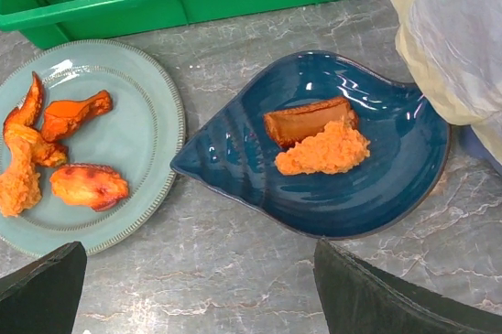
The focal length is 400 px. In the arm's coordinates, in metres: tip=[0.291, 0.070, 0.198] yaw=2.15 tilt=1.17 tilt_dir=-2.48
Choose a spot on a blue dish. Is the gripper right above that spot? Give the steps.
Blue dish: pixel (336, 207)
Spot straight below the gripper: (247, 286)
Gap right in the image ≈ 0.074 m
Gap up in the image ≈ 0.058 m
Image right, in the arm's axes = (cos(yaw), sin(yaw)) = (cos(2.15), sin(2.15)) = (-0.547, 0.837)
Image up, in the arm's axes = (-sin(yaw), cos(yaw)) = (-0.837, -0.547)
Move = gap right × image right + gap up × image up = 0.074 × (-0.547, 0.837) + 0.058 × (-0.837, -0.547) = (-0.089, 0.030) m
Goal = tip + move = (0.291, 0.070) + (-0.089, 0.030) = (0.202, 0.100) m
Distance to move = √((-0.089)² + 0.030²) = 0.094 m
Lined up (within 0.02 m)? 0.094 ≥ 0.02, so no
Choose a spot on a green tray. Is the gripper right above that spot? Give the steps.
Green tray: pixel (59, 13)
Spot straight below the gripper: (247, 286)
Gap right in the image ≈ -0.155 m
Gap up in the image ≈ 0.245 m
Image right, in the arm's axes = (cos(yaw), sin(yaw)) = (cos(2.15), sin(2.15)) = (-0.547, 0.837)
Image up, in the arm's axes = (-sin(yaw), cos(yaw)) = (-0.837, -0.547)
Move = gap right × image right + gap up × image up = -0.155 × (-0.547, 0.837) + 0.245 × (-0.837, -0.547) = (-0.120, -0.264) m
Goal = tip + move = (0.291, 0.070) + (-0.120, -0.264) = (0.171, -0.194) m
Distance to move = √((-0.120)² + (-0.264)²) = 0.290 m
Lined up (within 0.02 m)? 0.290 ≥ 0.02, so no
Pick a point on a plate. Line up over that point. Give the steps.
Plate: pixel (131, 139)
Spot straight below the gripper: (247, 286)
Gap right in the image ≈ -0.102 m
Gap up in the image ≈ 0.137 m
Image right, in the arm's axes = (cos(yaw), sin(yaw)) = (cos(2.15), sin(2.15)) = (-0.547, 0.837)
Image up, in the arm's axes = (-sin(yaw), cos(yaw)) = (-0.837, -0.547)
Move = gap right × image right + gap up × image up = -0.102 × (-0.547, 0.837) + 0.137 × (-0.837, -0.547) = (-0.059, -0.160) m
Goal = tip + move = (0.291, 0.070) + (-0.059, -0.160) = (0.232, -0.090) m
Distance to move = √((-0.059)² + (-0.160)²) = 0.171 m
Lined up before the move (within 0.02 m)? 0.171 ≥ 0.02, so no
